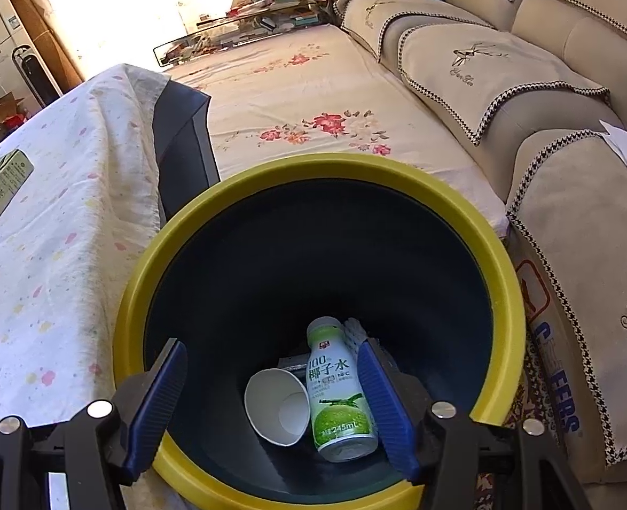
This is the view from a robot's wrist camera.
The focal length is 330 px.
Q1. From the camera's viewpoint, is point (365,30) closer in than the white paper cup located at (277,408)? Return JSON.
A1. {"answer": false}

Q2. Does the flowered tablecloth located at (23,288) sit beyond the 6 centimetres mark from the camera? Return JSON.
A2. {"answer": true}

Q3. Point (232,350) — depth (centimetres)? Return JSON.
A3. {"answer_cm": 28.0}

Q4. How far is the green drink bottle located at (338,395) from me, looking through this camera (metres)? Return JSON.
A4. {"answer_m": 0.257}

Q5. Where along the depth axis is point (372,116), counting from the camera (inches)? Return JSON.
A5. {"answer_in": 42.5}

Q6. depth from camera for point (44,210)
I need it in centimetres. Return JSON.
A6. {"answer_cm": 18.4}

